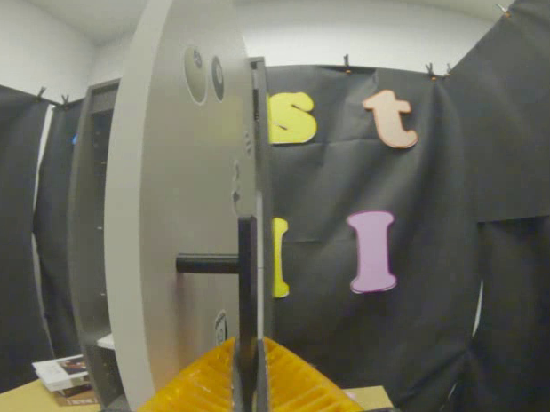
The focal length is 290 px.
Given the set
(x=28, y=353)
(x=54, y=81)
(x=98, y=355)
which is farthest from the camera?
(x=54, y=81)

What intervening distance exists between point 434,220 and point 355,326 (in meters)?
0.52

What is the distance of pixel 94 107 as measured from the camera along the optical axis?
19.98 inches

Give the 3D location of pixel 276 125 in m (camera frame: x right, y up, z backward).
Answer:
(0.012, 0.343, -1.027)

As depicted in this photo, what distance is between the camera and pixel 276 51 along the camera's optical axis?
1.37m

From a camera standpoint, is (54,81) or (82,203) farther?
(54,81)

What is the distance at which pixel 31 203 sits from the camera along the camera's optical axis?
901mm

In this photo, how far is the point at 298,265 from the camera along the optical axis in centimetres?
96.2

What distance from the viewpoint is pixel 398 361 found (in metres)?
0.86

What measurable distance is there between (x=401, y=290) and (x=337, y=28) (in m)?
1.59

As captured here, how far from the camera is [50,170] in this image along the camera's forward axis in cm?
96.8

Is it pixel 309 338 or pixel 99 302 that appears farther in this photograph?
pixel 309 338

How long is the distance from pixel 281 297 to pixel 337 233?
31.9 cm

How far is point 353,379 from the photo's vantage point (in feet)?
2.88

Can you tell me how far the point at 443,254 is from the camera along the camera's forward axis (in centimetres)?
89.4

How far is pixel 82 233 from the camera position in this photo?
0.48 metres

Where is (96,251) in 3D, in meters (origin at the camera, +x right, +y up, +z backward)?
(-0.384, -0.108, -0.524)

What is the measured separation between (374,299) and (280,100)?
0.91 meters

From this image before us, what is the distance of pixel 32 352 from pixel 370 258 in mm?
1462

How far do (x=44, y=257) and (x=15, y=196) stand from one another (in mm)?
335

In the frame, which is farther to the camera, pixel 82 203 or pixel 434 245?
pixel 434 245

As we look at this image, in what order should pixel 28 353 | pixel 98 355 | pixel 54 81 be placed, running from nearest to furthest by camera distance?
pixel 98 355
pixel 28 353
pixel 54 81

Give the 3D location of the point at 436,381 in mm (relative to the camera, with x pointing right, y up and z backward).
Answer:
(685, -772, -786)
